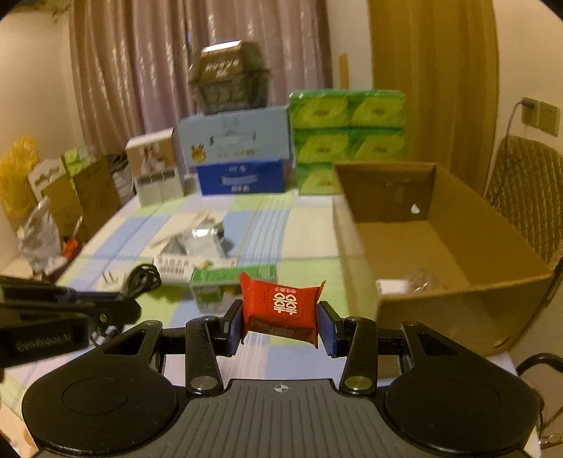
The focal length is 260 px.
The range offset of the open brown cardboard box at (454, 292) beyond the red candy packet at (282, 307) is 3.7 cm.
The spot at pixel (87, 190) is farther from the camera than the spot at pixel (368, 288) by 83.5 cm.
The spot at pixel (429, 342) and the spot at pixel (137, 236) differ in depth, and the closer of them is the spot at pixel (429, 342).
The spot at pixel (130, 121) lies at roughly 138.1 cm from the camera.
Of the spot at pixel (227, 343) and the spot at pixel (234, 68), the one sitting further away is the spot at pixel (234, 68).
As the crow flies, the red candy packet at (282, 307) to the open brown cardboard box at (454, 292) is 13.8 cm.
